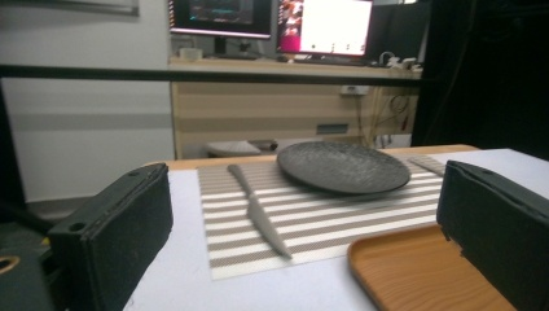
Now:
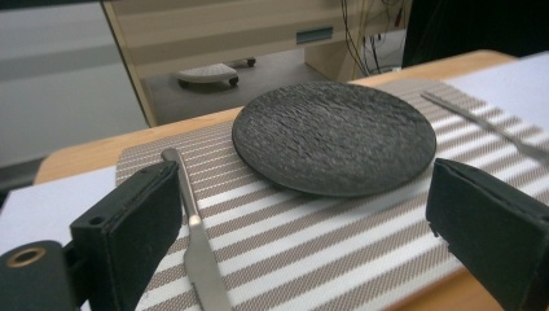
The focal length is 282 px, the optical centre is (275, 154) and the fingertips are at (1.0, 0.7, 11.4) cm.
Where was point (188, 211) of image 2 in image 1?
[248, 192]
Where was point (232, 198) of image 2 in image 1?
[275, 192]
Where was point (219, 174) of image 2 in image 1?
[267, 181]
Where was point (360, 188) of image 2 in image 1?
[361, 189]
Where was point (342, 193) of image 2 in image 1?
[349, 190]
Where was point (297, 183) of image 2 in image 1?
[320, 182]
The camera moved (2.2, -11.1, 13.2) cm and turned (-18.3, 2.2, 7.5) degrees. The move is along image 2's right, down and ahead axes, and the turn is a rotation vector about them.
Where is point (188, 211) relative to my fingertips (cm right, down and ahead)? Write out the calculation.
Match in image 1: (248, 192)
Lens distortion: small
Without the rotation = (248, 192) rotated by (18.3, -2.2, -7.5) degrees = (236, 105)
Shift in y = 105 - 211 = -106 px
Pixels from centre = 105 - 154 = -49 px
Depth = (focal length * move down - pixels from centre * move ahead) / shift = (282 * (-11.1) - (-49) * 13.2) / (-106) = (-3130.2 - (-646.8)) / (-106) = -2483.4 / (-106) = 23.4 cm
Right of the camera = (x - centre x) * depth / focal length = (188 - 275) * 23.4 / 282 = -7.2 cm
Down from the camera = (y - centre y) * depth / focal length = (211 - 154) * 23.4 / 282 = 4.7 cm
From the fingertips = (right, down, depth) - fingertips = (-7.2, 4.7, 23.4) - (1.0, 0.7, 11.4) = (-8.2, 4.0, 12.0) cm
If I closed now, would that point be between the fingertips? no
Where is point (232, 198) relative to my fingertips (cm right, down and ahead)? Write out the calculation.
Match in image 1: (275, 192)
Lens distortion: small
Without the rotation = (275, 192) rotated by (18.3, -2.2, -7.5) degrees = (263, 102)
Shift in y = 102 - 198 = -96 px
Pixels from centre = 102 - 154 = -52 px
Depth = (focal length * move down - pixels from centre * move ahead) / shift = (282 * (-11.1) - (-52) * 13.2) / (-96) = (-3130.2 - (-686.4)) / (-96) = -2443.8 / (-96) = 25.5 cm
Right of the camera = (x - centre x) * depth / focal length = (232 - 275) * 25.5 / 282 = -3.9 cm
Down from the camera = (y - centre y) * depth / focal length = (198 - 154) * 25.5 / 282 = 4.0 cm
From the fingertips = (right, down, depth) - fingertips = (-3.9, 4.0, 25.5) - (1.0, 0.7, 11.4) = (-4.9, 3.3, 14.1) cm
If I closed now, would that point be between the fingertips? no
